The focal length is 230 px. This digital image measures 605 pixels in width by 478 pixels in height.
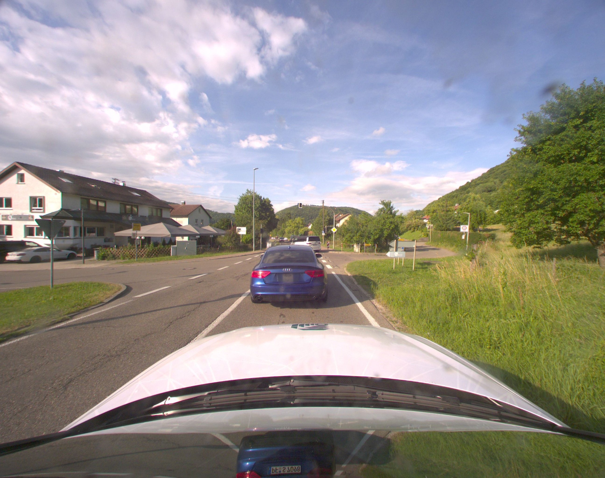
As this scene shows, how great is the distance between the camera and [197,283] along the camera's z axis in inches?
334

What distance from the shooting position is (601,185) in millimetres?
8984

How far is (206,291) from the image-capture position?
22.3 ft

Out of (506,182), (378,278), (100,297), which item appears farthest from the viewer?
(506,182)

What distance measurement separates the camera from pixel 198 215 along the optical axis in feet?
172

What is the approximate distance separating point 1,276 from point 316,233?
49.5 metres

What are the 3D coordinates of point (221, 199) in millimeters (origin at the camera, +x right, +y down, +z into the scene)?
(-16574, -7335, 44162)

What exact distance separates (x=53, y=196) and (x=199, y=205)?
91.6 ft

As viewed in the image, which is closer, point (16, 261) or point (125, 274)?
point (125, 274)

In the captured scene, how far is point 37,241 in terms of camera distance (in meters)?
24.9

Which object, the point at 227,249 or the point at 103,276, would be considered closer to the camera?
the point at 103,276

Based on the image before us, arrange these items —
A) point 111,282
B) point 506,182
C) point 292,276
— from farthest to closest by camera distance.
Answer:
point 506,182 > point 111,282 > point 292,276

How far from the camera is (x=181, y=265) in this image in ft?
53.9

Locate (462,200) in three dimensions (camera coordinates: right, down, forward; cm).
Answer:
(4141, -964, 6002)

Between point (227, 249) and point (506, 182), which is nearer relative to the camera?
point (506, 182)

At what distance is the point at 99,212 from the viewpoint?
28.2 metres

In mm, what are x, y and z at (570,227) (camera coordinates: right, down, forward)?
(10012, -395, 8580)

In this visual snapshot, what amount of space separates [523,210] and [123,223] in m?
38.4

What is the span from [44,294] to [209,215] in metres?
51.9

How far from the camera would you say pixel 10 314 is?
5.75 metres

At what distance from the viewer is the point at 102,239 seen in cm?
2881

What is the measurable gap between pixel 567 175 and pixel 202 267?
17463 mm

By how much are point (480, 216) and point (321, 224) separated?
30098 millimetres
